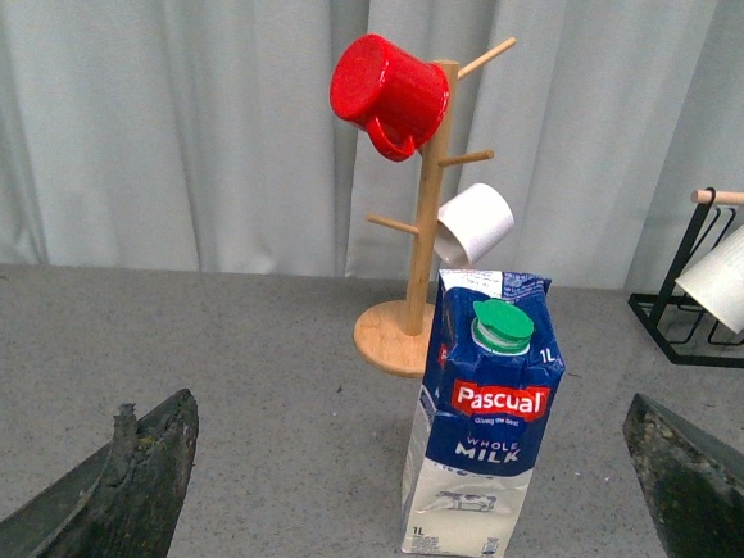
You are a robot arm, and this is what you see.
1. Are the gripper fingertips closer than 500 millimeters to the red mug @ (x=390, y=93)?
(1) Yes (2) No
1
